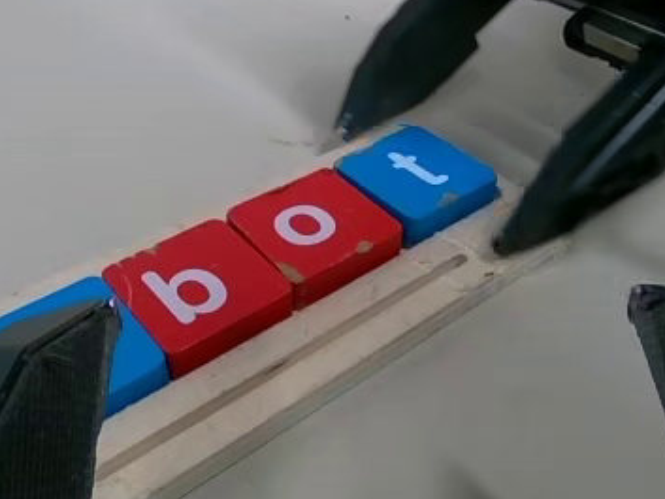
[INFO] the point at (x=27, y=437)/the point at (x=466, y=245) closer to camera: point at (x=27, y=437)
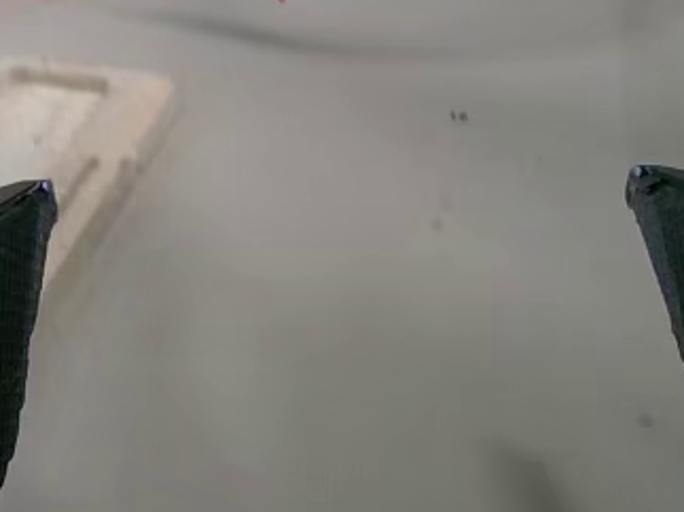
[INFO] the point at (x=208, y=303)/the point at (x=170, y=119) closer to camera: point at (x=208, y=303)
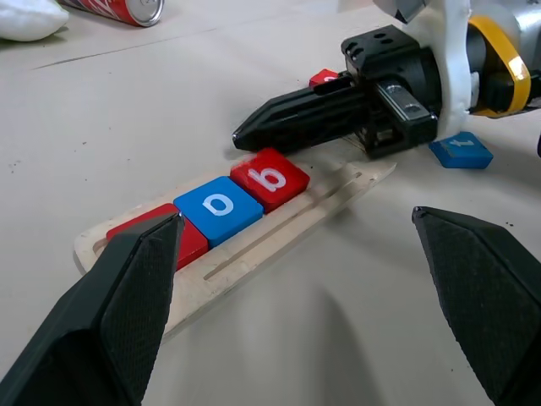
[INFO] the point at (x=514, y=132)/the point at (x=120, y=221) closer to camera: point at (x=120, y=221)
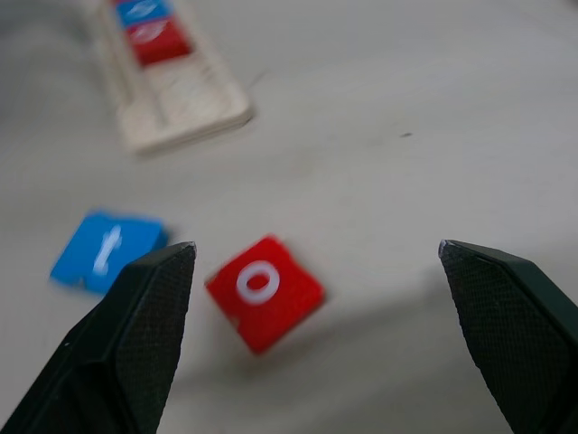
[INFO] the point at (x=161, y=391)/the point at (x=249, y=142) closer to camera: point at (x=161, y=391)
